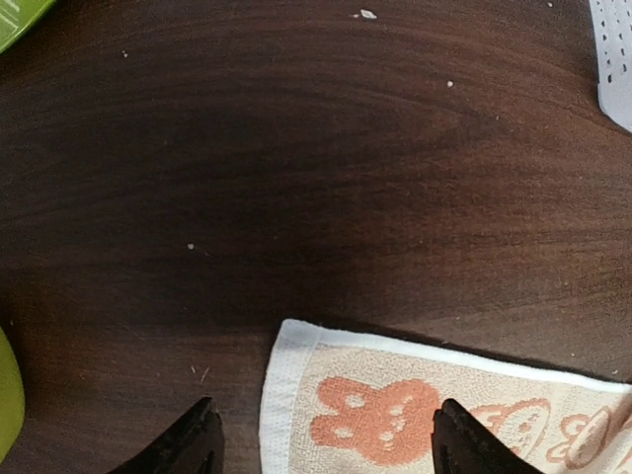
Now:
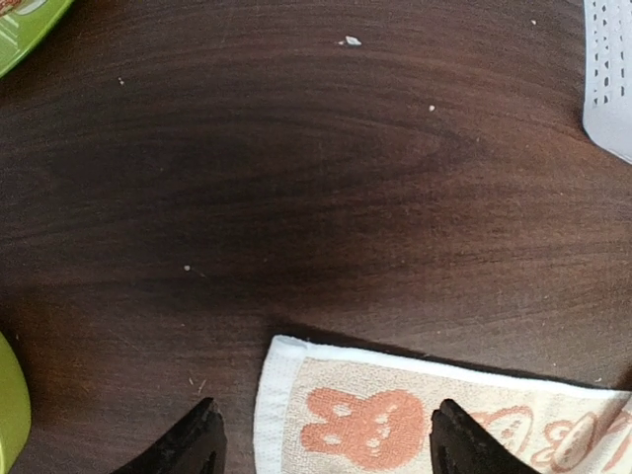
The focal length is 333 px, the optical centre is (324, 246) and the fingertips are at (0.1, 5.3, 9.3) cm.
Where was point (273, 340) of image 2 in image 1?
[283, 324]
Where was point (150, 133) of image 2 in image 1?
[154, 106]
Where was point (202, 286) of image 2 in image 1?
[207, 266]
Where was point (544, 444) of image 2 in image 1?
[560, 439]
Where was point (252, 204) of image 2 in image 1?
[261, 179]
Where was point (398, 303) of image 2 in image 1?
[416, 286]
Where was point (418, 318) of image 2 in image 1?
[436, 302]
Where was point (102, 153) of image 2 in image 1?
[103, 127]
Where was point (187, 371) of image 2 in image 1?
[189, 358]
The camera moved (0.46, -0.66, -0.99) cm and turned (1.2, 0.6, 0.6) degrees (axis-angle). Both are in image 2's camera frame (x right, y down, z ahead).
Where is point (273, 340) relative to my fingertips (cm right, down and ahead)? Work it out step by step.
Same point in image 1: (283, 324)
Lens distortion: small
With the camera's turn undone = (283, 324) rotated by (-1.2, -0.6, -0.6) degrees = (280, 332)
Disparity in y = 332 - 340 = -8 px, too small to triangulate
Depth ~ 14.3 cm
Right of the camera ~ -2.2 cm
Down from the camera ~ 4.2 cm
Offset = (right, down, depth) - fingertips = (-2.2, 4.2, 14.3) - (0.1, 5.3, 9.3) = (-2.3, -1.1, 5.0) cm
Is that point where the fingertips would close? no
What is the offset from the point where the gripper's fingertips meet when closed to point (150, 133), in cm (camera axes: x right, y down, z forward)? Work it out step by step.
Same point in image 1: (154, 106)
Lens distortion: too large to triangulate
Depth ~ 14.6 cm
Right of the camera ~ -8.8 cm
Down from the camera ~ -5.7 cm
Offset = (right, down, depth) - fingertips = (-8.8, -5.7, 14.6) - (0.1, 5.3, 9.3) = (-8.9, -11.0, 5.3) cm
Is that point where the fingertips would close? no
